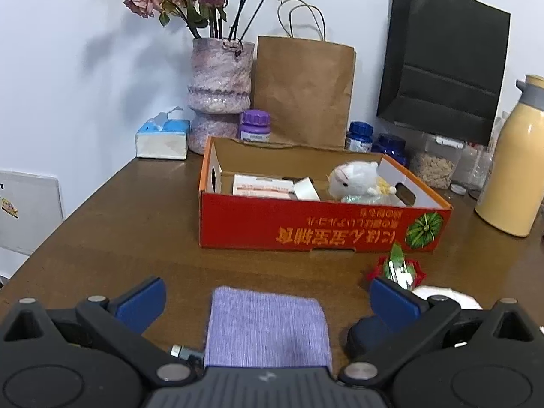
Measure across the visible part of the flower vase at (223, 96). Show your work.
True size ≈ 12.3 cm
Opposite edges: (188, 94), (249, 99)
Size in the image = √((249 − 188)² + (99 − 94)²) = 61 px
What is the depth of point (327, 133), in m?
0.654
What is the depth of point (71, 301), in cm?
24.9
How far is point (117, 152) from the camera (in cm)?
77.2
